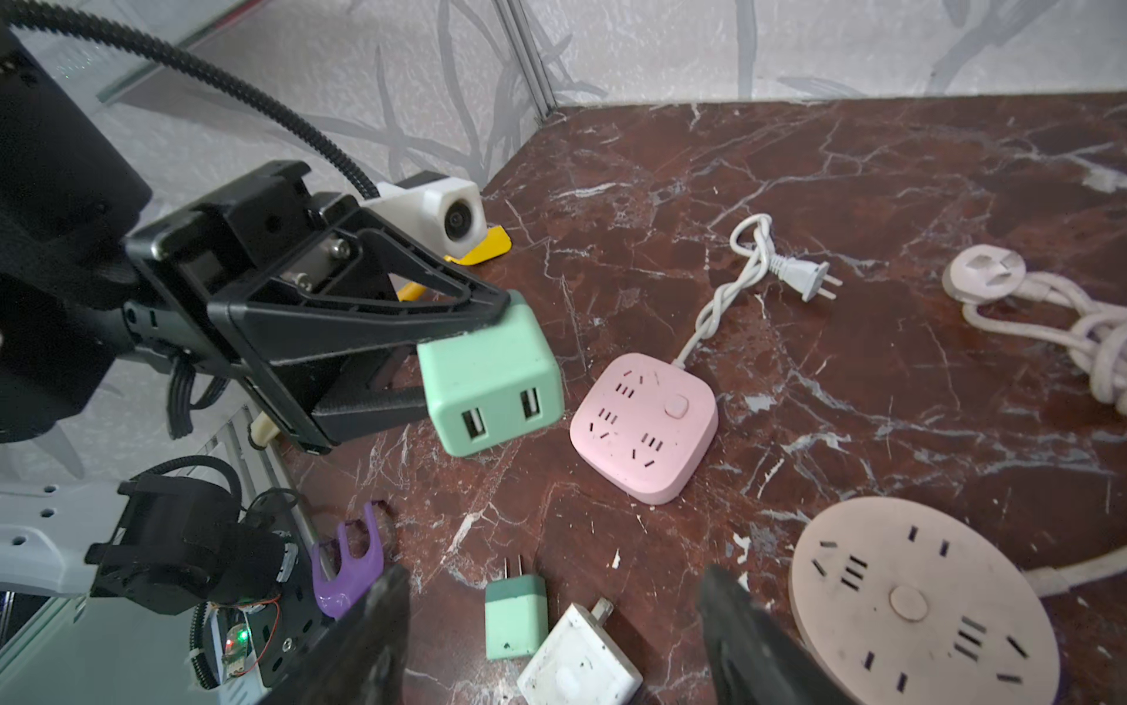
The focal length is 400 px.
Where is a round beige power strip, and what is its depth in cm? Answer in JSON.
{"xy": [921, 618], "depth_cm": 19.5}
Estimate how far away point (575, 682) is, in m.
0.236
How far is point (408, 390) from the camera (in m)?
0.153
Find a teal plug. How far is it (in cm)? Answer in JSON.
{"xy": [491, 371], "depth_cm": 11.7}
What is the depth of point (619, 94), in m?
0.685
